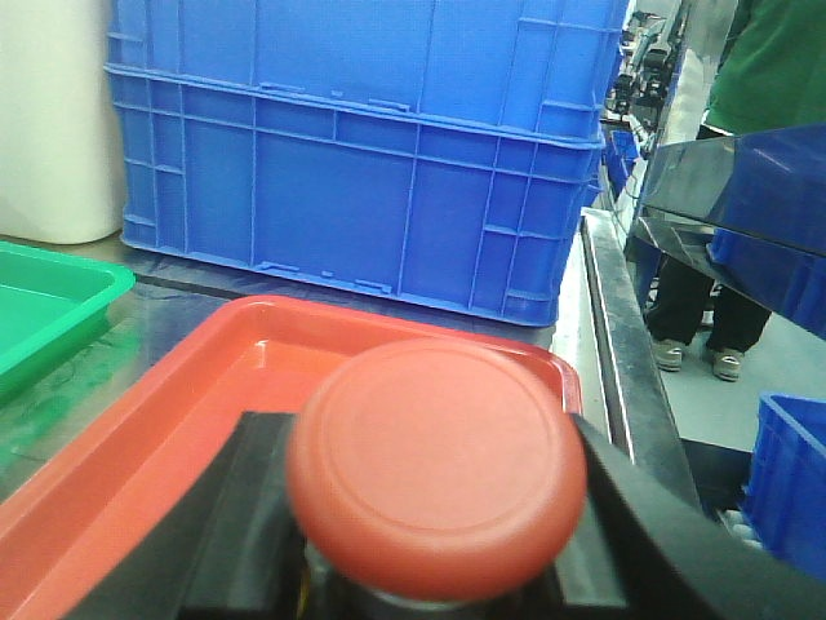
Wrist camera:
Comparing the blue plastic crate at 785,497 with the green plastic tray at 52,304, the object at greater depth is the blue plastic crate.
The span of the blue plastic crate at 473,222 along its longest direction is 399 millimetres.
